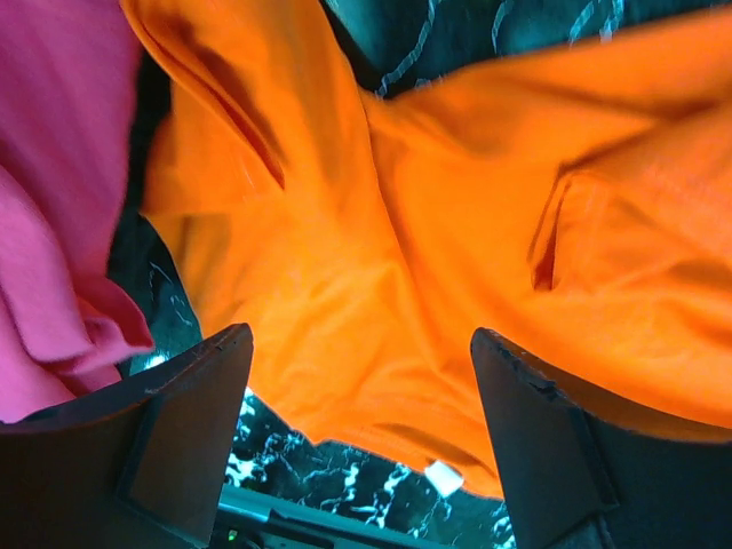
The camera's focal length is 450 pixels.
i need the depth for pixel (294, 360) approximately 28.2 cm
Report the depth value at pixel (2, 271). approximately 14.6 cm
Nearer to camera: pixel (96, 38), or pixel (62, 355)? pixel (96, 38)
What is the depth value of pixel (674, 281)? approximately 20.9 cm
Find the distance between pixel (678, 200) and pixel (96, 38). approximately 21.2 cm
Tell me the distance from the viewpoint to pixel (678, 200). approximately 17.2 cm
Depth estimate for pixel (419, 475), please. approximately 35.4 cm
